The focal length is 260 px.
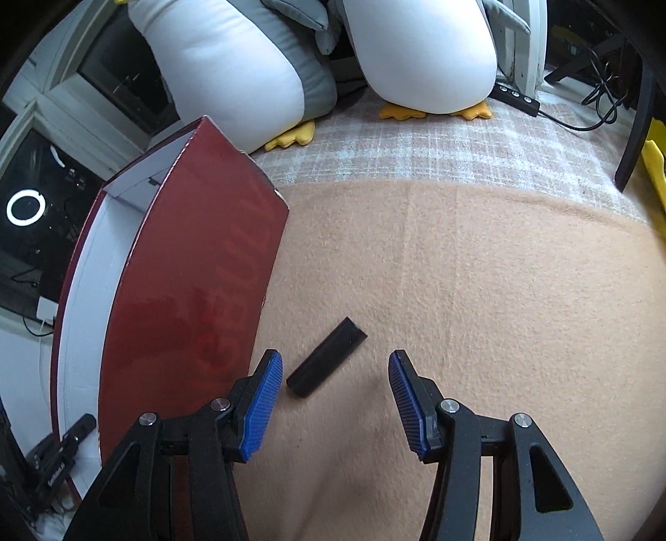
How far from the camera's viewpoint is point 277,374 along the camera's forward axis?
11.4 cm

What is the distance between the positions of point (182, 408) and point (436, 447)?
0.122 m

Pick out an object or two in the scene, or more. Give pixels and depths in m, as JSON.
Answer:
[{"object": "black stick", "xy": [327, 360], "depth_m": 0.137}]

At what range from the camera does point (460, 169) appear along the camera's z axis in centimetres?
16.0

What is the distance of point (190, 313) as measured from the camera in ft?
0.382

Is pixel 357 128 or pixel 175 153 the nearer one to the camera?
pixel 175 153

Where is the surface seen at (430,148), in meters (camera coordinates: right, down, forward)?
(0.077, -0.113, 0.174)

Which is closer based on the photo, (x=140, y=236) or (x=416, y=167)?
(x=140, y=236)

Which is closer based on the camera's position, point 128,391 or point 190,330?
point 128,391

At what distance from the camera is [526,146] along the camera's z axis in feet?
0.480

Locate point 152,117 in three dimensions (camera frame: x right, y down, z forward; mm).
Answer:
(-384, -363, 346)

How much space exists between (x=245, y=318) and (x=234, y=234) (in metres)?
0.054

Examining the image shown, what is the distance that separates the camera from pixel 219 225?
12.9cm

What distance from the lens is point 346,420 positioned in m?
0.135

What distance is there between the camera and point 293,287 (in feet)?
0.567

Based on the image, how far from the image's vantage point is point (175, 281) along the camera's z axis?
10.6 centimetres

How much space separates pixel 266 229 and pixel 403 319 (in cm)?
10.8

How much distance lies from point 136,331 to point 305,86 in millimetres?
227
